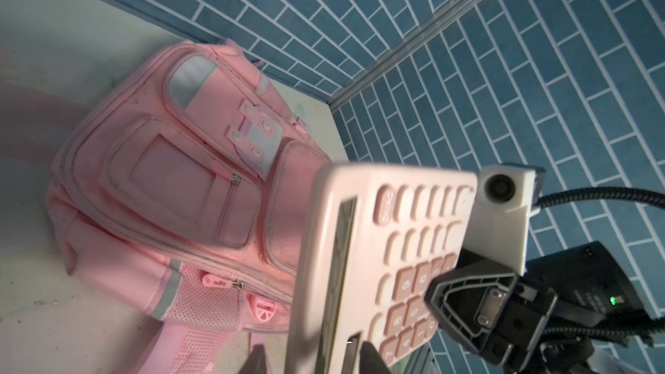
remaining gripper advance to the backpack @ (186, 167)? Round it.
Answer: about 7 in
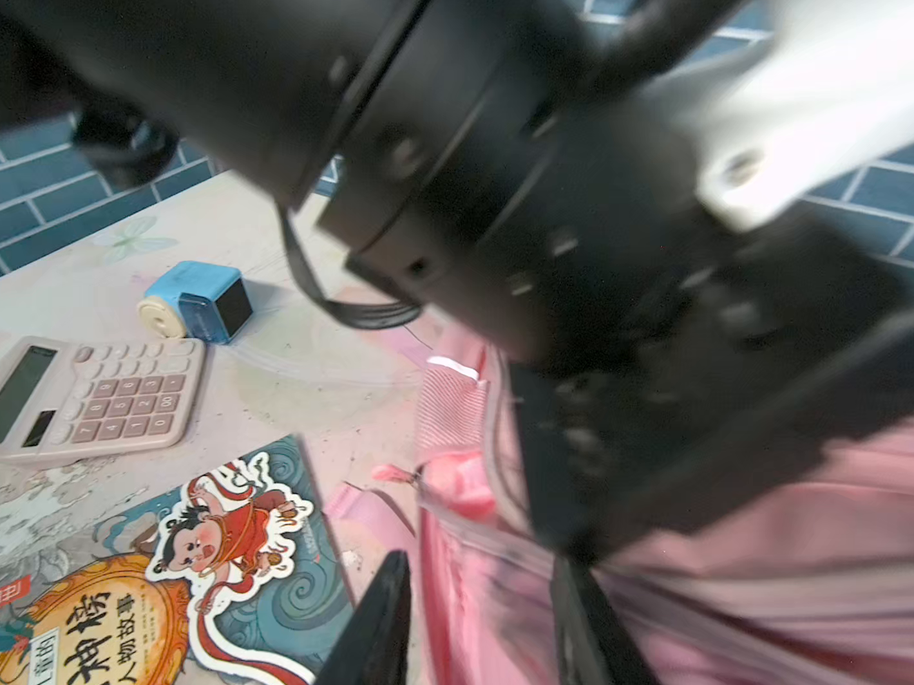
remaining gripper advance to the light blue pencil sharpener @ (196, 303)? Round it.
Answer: about 13 in
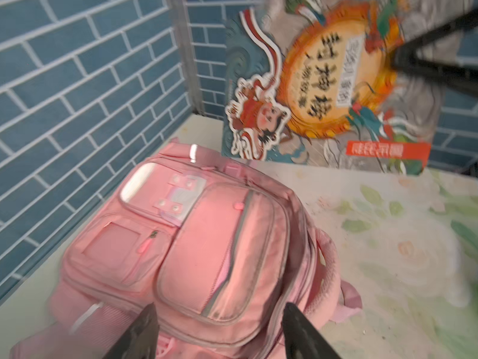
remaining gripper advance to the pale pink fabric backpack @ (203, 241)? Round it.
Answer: about 8 in
